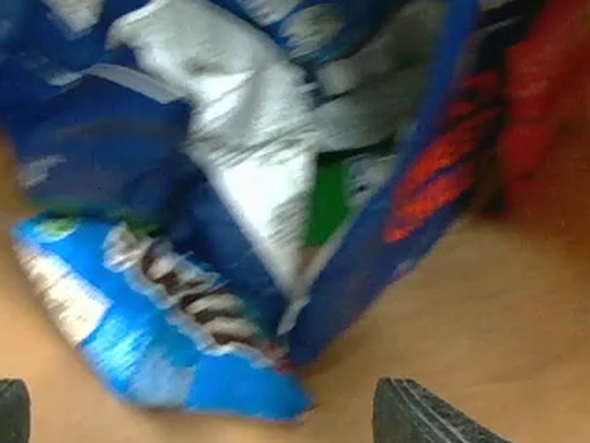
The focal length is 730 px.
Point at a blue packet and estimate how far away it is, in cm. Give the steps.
Location: (153, 319)
Endpoints: (99, 373), (213, 273)
Apparent size = √((213 − 99)² + (373 − 273)²) = 152 px
Physical size ≈ 4.8 cm
Depth = focal length × physical size / apparent size = 730 × 4.8 / 152 = 23.1 cm
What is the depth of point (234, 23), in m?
0.228
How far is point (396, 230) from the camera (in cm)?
23.6
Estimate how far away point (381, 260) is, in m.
0.238
